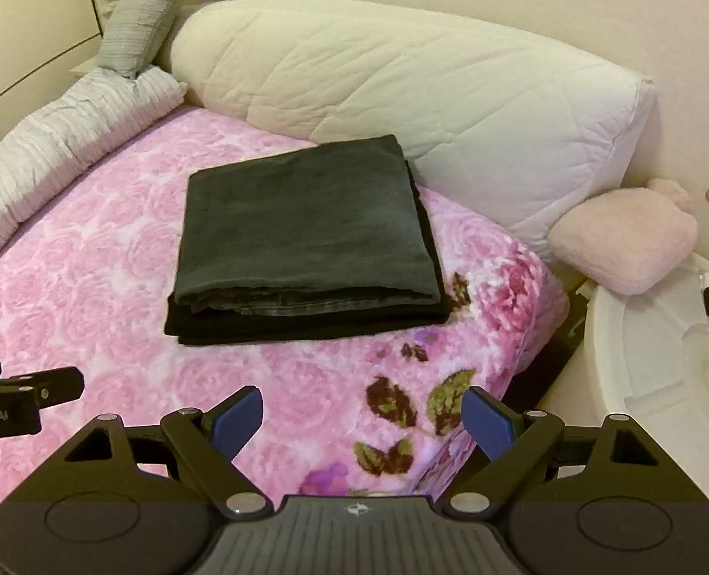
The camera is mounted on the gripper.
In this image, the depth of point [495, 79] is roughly 0.479 m.
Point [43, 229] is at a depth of 0.650 m.
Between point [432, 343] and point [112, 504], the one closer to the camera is point [112, 504].
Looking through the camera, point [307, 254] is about 0.450 m away.
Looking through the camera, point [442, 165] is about 0.582 m away.
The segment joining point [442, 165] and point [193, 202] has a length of 0.387 m.
